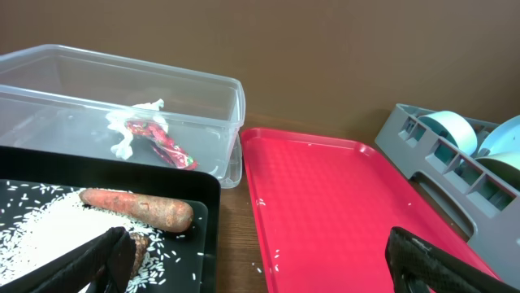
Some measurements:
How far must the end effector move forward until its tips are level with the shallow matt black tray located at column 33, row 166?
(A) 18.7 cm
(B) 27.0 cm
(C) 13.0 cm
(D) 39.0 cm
(A)
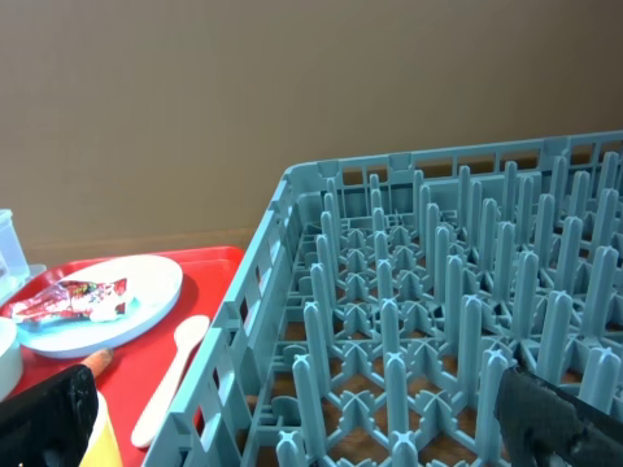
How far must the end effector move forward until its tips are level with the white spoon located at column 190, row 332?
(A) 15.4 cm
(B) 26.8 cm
(B)
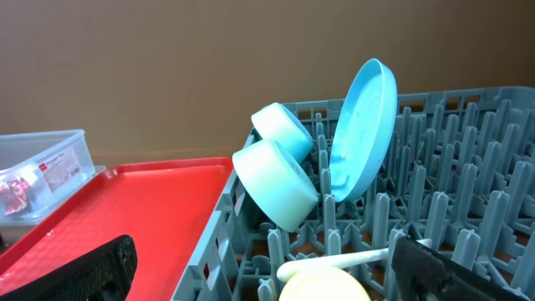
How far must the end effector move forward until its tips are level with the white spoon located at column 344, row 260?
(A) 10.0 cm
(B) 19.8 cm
(A)
